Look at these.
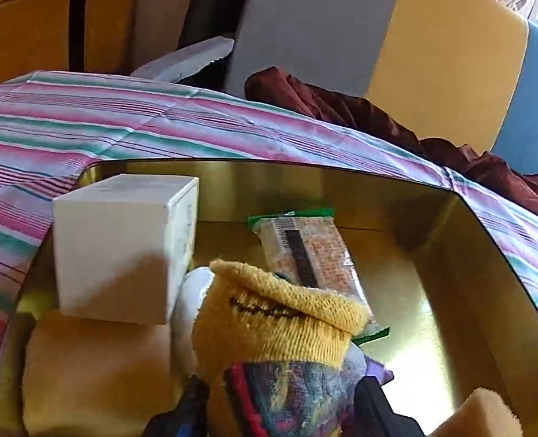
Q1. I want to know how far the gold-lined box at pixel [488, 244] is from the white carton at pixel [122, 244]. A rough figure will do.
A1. About 225 millimeters

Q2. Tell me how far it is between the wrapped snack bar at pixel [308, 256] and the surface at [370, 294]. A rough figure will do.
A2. About 52 millimeters

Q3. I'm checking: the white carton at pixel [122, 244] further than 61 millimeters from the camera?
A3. Yes

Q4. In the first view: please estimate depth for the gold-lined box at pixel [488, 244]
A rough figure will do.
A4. About 214 millimeters

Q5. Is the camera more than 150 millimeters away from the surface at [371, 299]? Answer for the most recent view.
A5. Yes

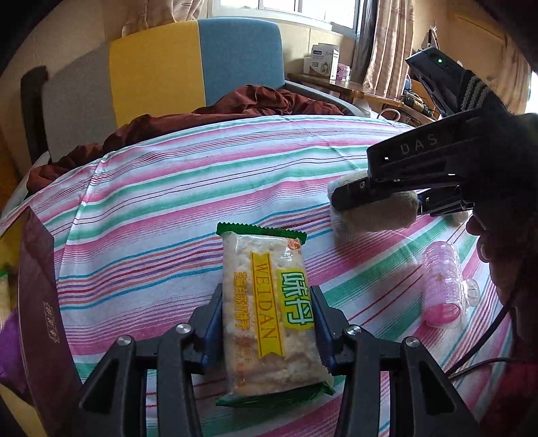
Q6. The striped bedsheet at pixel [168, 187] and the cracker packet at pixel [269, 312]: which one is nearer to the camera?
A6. The cracker packet

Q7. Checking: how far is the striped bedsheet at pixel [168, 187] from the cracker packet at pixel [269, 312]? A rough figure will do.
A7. About 169 millimeters

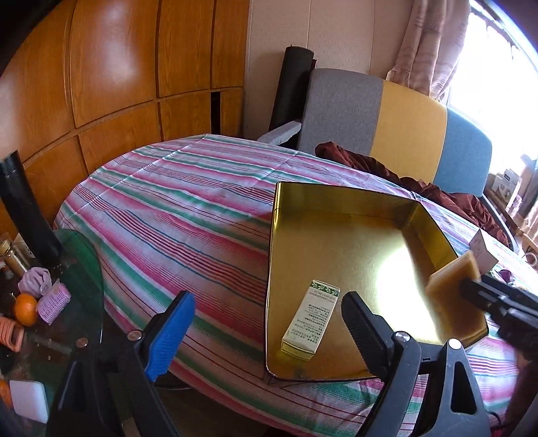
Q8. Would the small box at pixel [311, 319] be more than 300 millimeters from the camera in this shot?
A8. No

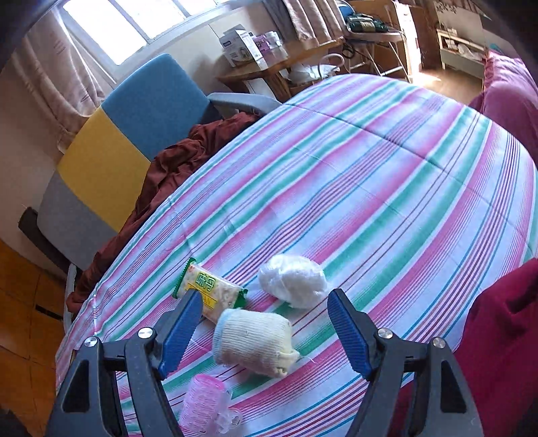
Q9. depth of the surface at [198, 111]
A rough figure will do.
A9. About 745 millimeters

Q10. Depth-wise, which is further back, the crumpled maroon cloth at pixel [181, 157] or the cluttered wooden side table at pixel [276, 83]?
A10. The cluttered wooden side table

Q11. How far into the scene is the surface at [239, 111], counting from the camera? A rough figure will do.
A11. About 576 millimeters

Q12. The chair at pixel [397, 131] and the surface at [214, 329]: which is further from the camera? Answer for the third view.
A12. The chair at pixel [397, 131]

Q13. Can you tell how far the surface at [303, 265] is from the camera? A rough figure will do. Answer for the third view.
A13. About 254 millimeters

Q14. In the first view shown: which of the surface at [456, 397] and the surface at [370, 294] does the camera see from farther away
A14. The surface at [370, 294]

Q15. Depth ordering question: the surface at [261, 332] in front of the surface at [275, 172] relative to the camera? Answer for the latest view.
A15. Yes

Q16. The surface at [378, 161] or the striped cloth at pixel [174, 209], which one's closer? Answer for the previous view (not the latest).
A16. The striped cloth at pixel [174, 209]

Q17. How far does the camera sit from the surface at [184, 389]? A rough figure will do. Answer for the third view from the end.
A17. About 46 millimeters

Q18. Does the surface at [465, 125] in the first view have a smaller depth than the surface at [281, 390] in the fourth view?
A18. No

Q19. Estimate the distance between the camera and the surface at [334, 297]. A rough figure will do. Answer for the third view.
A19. About 179 millimeters

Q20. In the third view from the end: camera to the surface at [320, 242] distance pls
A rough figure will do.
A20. About 159 millimeters

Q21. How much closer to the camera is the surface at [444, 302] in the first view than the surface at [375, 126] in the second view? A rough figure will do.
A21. 173 millimeters

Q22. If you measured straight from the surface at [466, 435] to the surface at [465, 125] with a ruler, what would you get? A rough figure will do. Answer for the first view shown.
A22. About 918 millimeters

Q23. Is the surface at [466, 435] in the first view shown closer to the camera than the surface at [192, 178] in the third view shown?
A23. Yes

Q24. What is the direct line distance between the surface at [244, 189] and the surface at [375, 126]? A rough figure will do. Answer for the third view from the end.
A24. About 409 millimeters

